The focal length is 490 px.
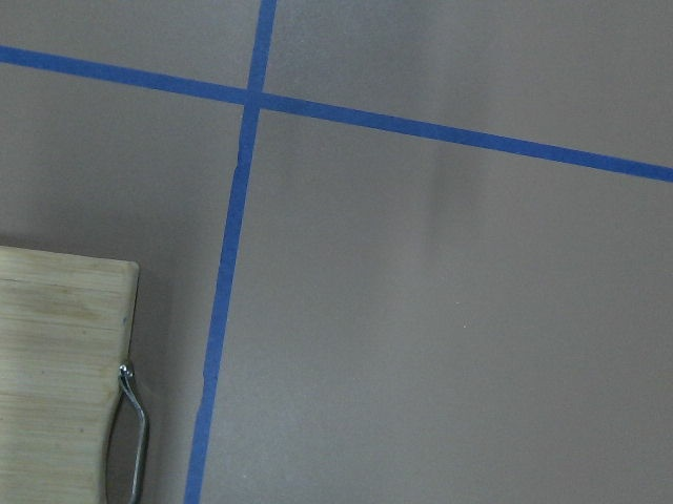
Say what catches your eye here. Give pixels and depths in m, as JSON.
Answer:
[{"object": "metal handle", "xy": [142, 443], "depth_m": 0.309}]

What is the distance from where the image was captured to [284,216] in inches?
12.68

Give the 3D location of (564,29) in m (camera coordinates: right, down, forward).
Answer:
(0.160, -0.156, 0.342)

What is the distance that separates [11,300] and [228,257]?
0.421 ft

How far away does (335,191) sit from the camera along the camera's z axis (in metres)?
0.326

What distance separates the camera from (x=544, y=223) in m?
0.343

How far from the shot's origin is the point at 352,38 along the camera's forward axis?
325mm

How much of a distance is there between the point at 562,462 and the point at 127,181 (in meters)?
0.356

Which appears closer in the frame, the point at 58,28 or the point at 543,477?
the point at 58,28

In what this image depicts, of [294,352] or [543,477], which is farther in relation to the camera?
[543,477]

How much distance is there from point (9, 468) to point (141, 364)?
0.092 m

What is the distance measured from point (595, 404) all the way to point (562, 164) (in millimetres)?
175

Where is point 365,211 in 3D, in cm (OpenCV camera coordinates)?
(1.9, -2.6, 32.8)

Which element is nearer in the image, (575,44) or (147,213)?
(147,213)

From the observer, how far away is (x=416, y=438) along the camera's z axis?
33.5 cm

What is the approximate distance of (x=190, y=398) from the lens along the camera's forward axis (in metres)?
0.317

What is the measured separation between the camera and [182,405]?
1.038ft

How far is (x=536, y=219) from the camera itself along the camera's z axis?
1.123ft
